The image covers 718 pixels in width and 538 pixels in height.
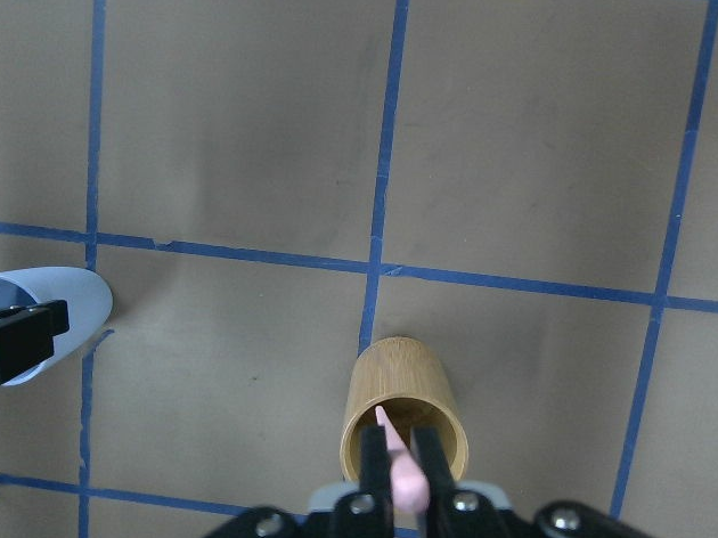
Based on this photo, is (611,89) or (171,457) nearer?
(611,89)

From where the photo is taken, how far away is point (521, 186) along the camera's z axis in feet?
1.398

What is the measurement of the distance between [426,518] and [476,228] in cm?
32.9

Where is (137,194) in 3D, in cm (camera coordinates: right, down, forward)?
(-18.7, -6.3, 44.5)

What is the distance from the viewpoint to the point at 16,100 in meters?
0.438

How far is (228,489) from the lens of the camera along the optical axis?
482 mm

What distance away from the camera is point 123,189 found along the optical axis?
44.5 cm

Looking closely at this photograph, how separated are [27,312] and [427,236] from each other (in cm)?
29.0

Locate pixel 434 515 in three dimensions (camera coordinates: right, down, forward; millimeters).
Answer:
(17, 57, 122)

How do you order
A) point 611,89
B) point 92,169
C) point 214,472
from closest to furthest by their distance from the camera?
point 611,89, point 92,169, point 214,472

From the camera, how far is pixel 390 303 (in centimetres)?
44.7

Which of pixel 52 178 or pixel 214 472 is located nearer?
pixel 52 178

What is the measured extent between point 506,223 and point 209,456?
0.332 meters

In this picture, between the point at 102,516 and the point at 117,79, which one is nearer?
the point at 117,79

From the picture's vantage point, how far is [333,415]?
46.6 centimetres

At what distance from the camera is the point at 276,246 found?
17.52 inches

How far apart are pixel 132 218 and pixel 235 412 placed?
7.49 inches

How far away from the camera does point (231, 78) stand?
0.425 meters

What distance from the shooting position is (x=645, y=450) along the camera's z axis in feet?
1.494

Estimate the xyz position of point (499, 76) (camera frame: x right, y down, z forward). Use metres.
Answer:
(0.110, -0.150, 0.413)

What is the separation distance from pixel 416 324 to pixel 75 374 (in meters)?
0.308

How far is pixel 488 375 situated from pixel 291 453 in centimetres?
18.8

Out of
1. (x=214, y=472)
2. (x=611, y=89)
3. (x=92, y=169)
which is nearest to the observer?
(x=611, y=89)
